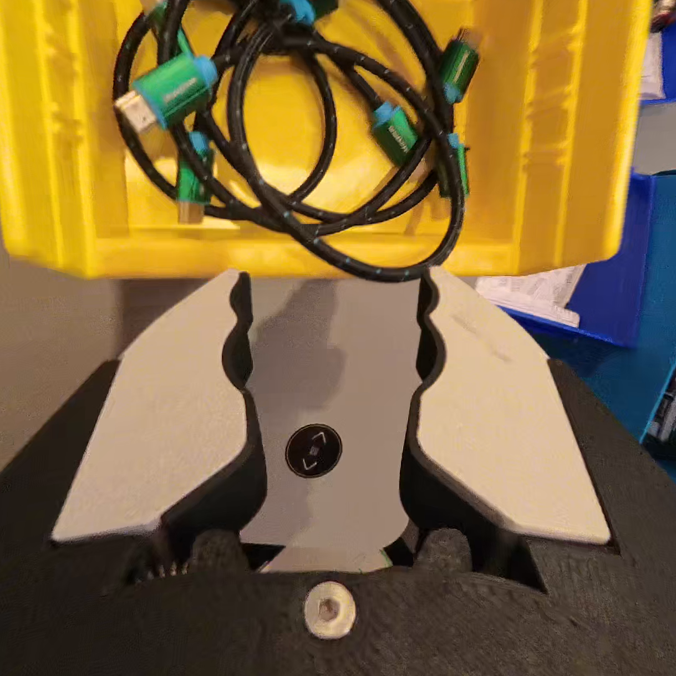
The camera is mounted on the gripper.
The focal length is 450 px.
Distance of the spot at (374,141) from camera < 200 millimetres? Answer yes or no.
no

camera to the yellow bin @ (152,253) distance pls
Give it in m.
around 0.179 metres

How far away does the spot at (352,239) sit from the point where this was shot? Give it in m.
around 0.213 metres

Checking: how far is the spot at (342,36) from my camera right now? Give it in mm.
around 221 millimetres

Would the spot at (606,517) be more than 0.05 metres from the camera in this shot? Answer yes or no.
yes

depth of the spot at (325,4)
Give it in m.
around 0.199 metres

